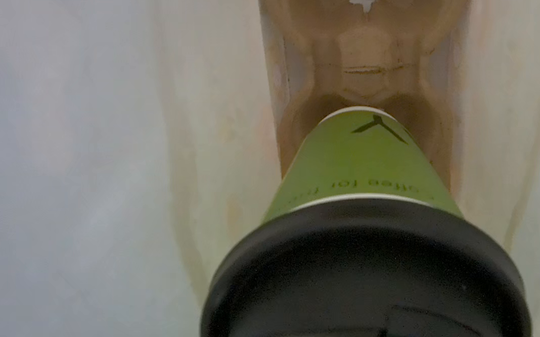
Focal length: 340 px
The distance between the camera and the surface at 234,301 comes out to 8.8 centimetres.
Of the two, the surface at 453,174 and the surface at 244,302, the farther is the surface at 453,174.
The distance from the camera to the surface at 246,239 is 8.6 centimetres.
